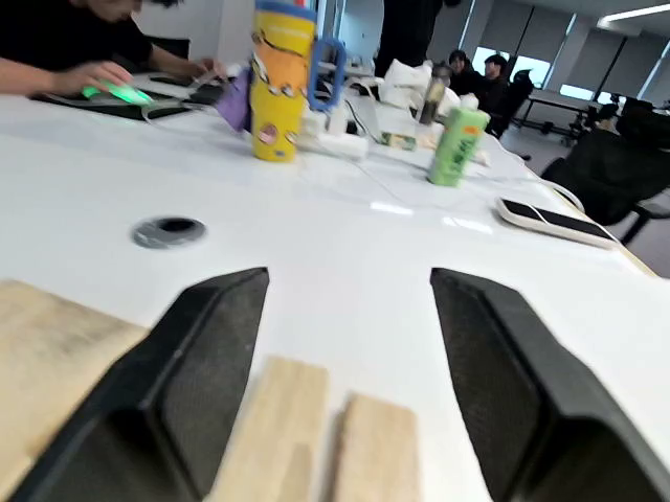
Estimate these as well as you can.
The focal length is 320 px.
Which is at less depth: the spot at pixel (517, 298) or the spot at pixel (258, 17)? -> the spot at pixel (517, 298)
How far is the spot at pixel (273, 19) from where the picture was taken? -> 37.2 cm
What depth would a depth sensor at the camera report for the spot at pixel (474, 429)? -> 7.0 cm
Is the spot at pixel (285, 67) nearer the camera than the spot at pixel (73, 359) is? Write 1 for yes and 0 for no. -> 0
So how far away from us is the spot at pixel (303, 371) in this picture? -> 15.5 cm
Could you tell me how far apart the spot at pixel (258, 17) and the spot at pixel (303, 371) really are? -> 42.4 cm
